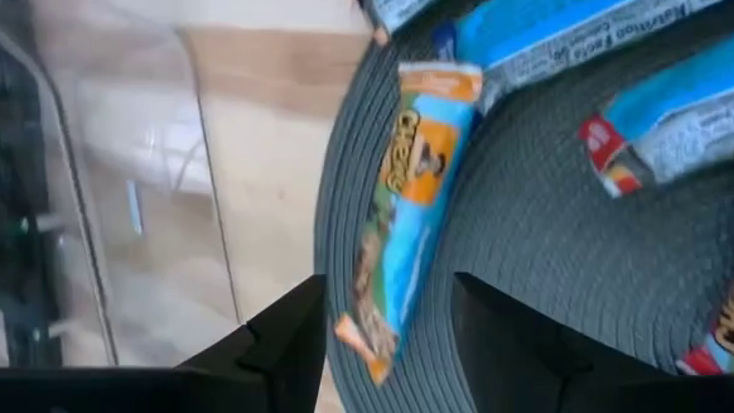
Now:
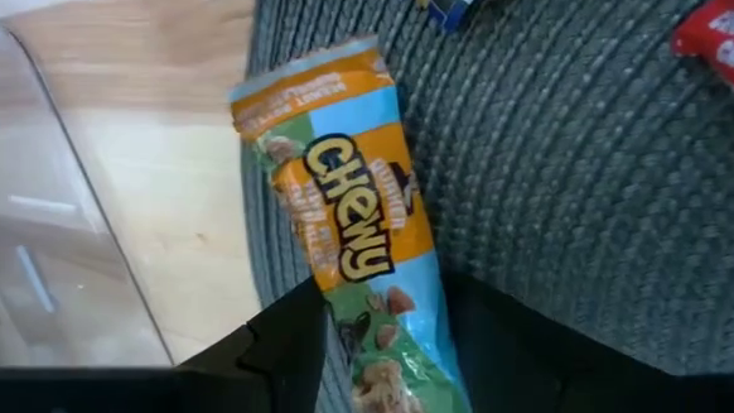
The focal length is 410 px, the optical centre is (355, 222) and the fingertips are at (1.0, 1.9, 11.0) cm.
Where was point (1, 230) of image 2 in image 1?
[117, 166]
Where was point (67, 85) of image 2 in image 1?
[212, 78]
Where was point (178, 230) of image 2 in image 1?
[264, 188]
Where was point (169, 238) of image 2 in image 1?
[255, 192]
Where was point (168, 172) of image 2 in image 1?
[269, 148]
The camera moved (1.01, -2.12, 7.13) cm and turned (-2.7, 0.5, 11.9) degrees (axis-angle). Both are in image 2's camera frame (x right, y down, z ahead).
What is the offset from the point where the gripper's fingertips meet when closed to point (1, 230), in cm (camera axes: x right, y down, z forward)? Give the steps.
Same point in image 1: (117, 166)
Lens distortion: small
Without the rotation = (117, 166) rotated by (2.7, -0.5, -11.9) degrees = (103, 197)
Parallax in x = 103 - 1 = 102 px
Pixels from centre = 103 - 355 = -252 px
Depth = (focal length * move right - pixels from centre * move ahead) / parallax = (410 * 1.01 - (-252) * 7.13) / 102 = (414.1 - (-1796.76)) / 102 = 2210.86 / 102 = 21.7 cm
Right of the camera: about -19.0 cm
Down from the camera: about 0.4 cm
From the fingertips = (right, down, depth) - fingertips = (-19.0, 0.4, 21.7) - (1.0, 1.9, 11.0) = (-20.0, -1.5, 10.7) cm
Between the fingers? no
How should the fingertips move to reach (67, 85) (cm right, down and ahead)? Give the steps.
Same point in image 1: (212, 78)
Lens distortion: small
Without the rotation = (212, 78) rotated by (2.7, -0.5, -11.9) degrees = (176, 89)
Parallax in x = 176 - 67 = 109 px
Pixels from centre = 176 - 355 = -179 px
Depth = (focal length * move right - pixels from centre * move ahead) / parallax = (410 * 1.01 - (-179) * 7.13) / 109 = (414.1 - (-1276.27)) / 109 = 1690.37 / 109 = 15.5 cm
Right of the camera: about -11.0 cm
Down from the camera: about -5.3 cm
From the fingertips = (right, down, depth) - fingertips = (-11.0, -5.3, 15.5) - (1.0, 1.9, 11.0) = (-12.0, -7.2, 4.5) cm
Between the fingers? no
